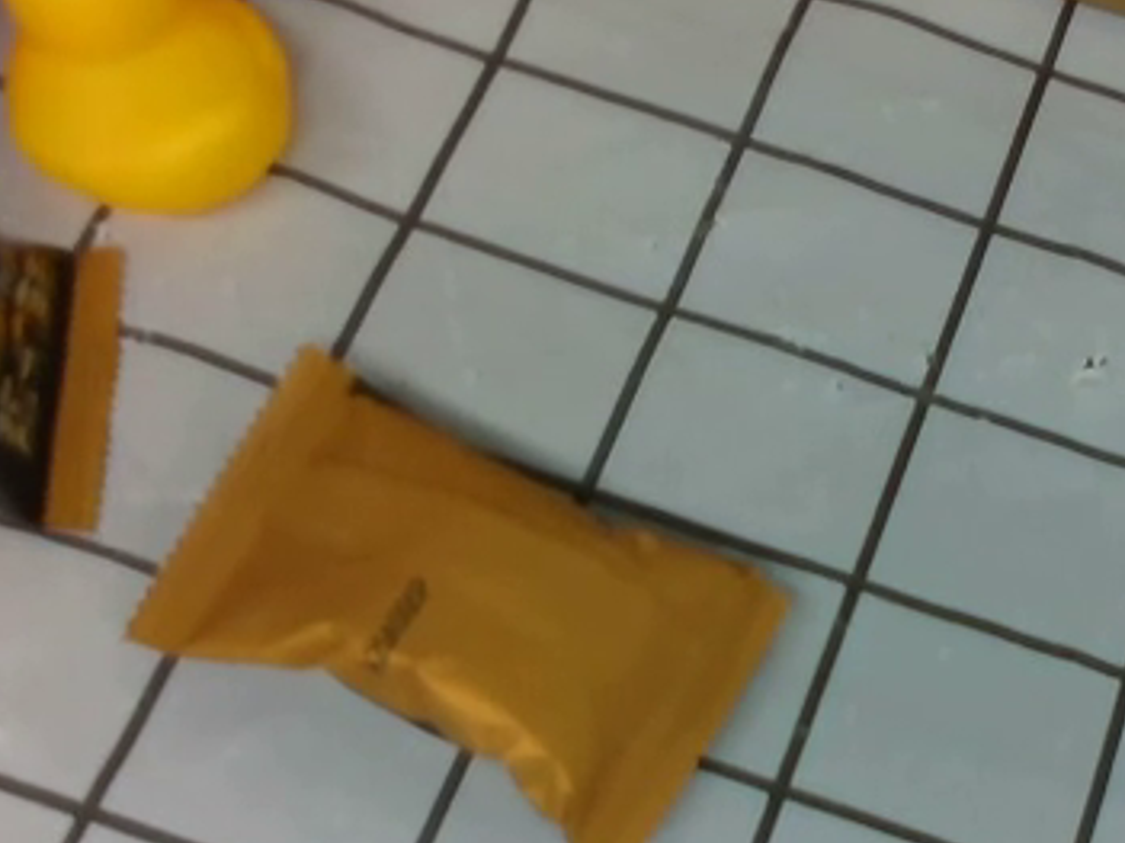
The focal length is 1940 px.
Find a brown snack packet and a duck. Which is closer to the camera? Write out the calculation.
Brown snack packet: at (575, 649), depth ≈ 29.2 cm
Duck: at (149, 75), depth ≈ 32.4 cm
Compare the depths: 29.2 < 32.4
Closer to the camera: brown snack packet
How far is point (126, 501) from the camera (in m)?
0.32
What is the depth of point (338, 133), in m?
0.35
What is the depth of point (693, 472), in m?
0.33
